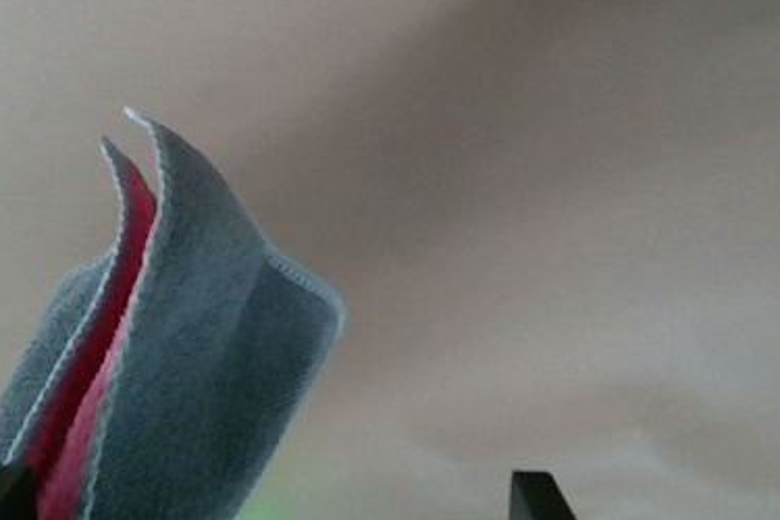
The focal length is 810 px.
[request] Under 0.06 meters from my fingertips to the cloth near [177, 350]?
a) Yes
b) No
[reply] a
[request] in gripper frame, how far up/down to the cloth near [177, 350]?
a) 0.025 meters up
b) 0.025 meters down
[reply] a
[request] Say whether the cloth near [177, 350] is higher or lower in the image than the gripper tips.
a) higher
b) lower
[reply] a
